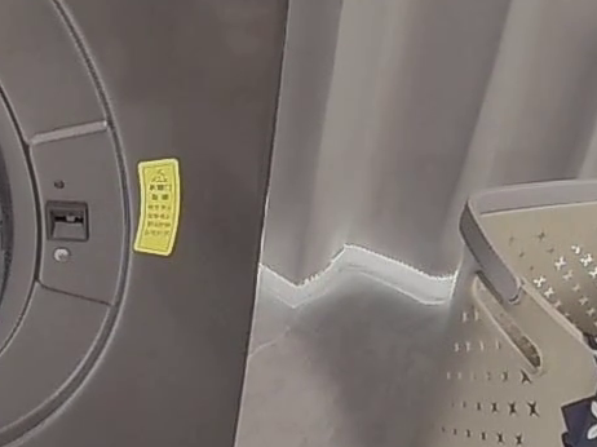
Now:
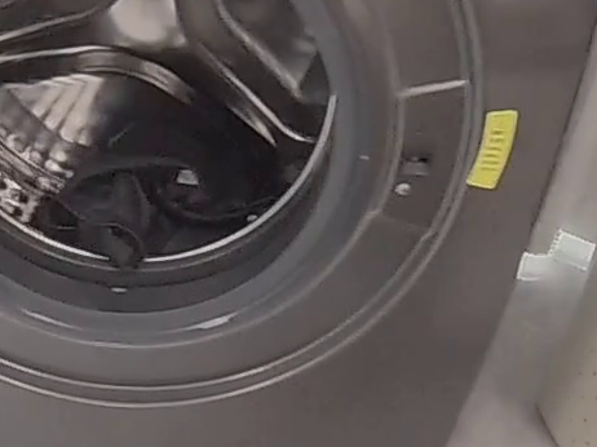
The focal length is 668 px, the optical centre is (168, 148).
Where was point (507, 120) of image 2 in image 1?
[166, 171]
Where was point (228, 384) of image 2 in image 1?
out of view
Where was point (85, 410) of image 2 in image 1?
out of view
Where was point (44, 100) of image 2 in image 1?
out of view
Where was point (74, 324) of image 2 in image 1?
out of view
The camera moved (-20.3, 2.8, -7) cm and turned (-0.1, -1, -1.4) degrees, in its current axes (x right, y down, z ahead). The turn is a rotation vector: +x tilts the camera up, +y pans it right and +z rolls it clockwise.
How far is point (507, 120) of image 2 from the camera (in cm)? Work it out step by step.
In image 1: (166, 171)
Lens distortion: too large to triangulate
Depth by eye: about 38.6 cm
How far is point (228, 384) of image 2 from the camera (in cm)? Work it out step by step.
In image 1: out of view, so can't triangulate
Depth by eye: about 50.0 cm
